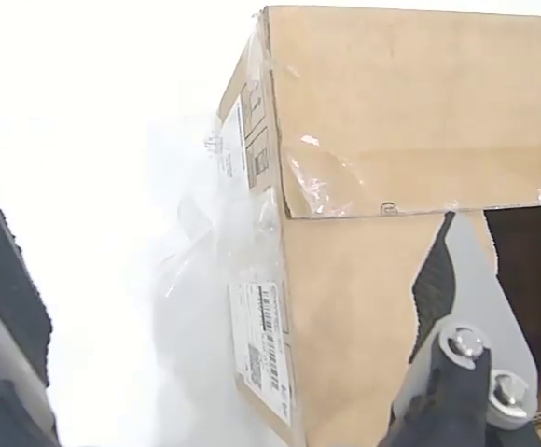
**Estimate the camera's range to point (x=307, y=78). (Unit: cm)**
24.0 centimeters.

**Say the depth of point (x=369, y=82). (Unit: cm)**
25.0 centimeters.

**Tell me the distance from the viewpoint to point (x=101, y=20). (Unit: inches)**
14.4 inches.

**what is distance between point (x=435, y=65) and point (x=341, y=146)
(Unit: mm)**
80 millimeters.

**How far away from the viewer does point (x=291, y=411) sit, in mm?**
241 millimeters.

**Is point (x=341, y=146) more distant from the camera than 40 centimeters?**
No.

